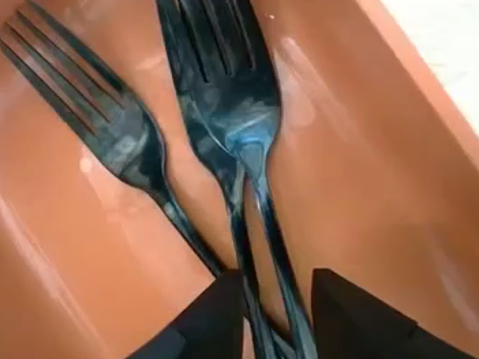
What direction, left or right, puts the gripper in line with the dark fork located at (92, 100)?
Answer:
Left
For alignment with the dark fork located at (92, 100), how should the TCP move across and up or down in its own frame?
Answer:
5.4 cm to the left, 4.1 cm up
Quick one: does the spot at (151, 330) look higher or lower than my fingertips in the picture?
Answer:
Lower
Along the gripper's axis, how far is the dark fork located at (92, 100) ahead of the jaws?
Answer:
4.2 cm
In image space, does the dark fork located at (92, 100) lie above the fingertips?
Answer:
Yes
